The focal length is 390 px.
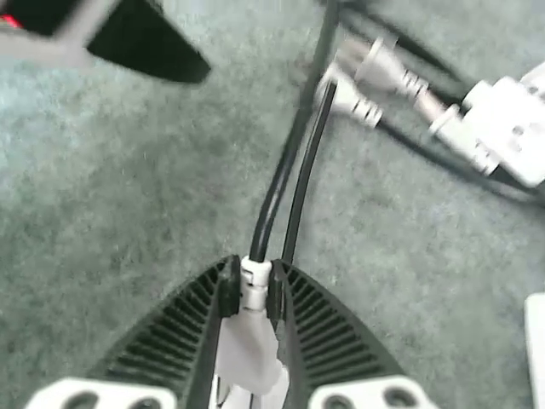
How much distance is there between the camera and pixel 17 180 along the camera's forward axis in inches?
6.69

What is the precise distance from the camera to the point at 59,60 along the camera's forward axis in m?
0.120

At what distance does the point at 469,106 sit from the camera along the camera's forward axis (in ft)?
0.642

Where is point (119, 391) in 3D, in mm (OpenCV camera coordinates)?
(-28, 35, 72)

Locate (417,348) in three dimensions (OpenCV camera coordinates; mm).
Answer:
(64, 63, 167)

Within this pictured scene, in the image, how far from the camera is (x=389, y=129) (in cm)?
19.9

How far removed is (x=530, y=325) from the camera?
16.2cm

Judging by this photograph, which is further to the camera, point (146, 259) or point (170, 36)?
point (146, 259)

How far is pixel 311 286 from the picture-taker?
0.113 meters

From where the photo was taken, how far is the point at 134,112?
190 mm

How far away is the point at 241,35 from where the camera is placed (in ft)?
0.712

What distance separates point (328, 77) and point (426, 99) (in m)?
0.053

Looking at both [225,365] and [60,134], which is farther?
[60,134]

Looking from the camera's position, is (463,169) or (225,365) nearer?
(225,365)

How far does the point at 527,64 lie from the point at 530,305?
0.476ft

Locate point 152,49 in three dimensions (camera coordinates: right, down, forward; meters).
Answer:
(-0.041, -0.053, 0.136)

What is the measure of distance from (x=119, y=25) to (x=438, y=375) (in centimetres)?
18.0

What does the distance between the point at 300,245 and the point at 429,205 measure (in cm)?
6.7

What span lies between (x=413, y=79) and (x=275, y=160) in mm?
85

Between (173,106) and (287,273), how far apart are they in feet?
0.373

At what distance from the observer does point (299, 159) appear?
18.9 centimetres
